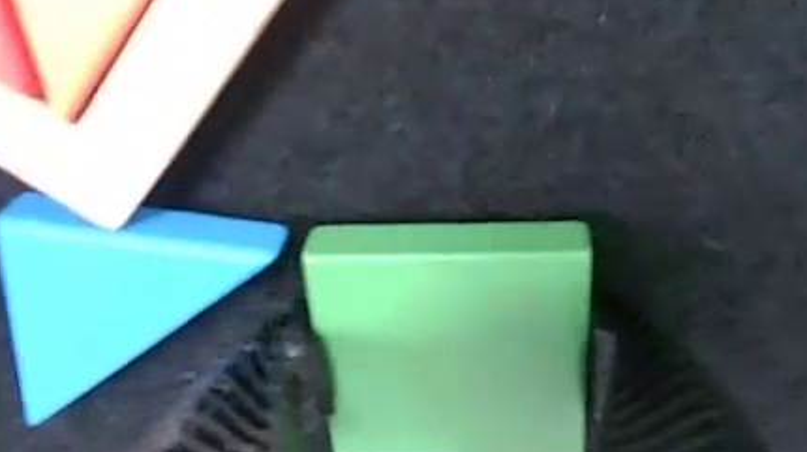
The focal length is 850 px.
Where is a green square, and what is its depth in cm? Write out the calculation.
Pixel: (445, 306)
Edge pixels: (323, 344), (590, 344)
Size in the image = 590 − 323 = 267 px
True size ≈ 3.5 cm
Distance from the camera = focal length × true size / size in the image = 850 × 3.5 / 267 = 11.1 cm
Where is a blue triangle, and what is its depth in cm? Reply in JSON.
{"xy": [102, 295], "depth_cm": 10.8}
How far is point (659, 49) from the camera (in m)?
0.10
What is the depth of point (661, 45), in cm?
9.6
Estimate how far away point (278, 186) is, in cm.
10.6
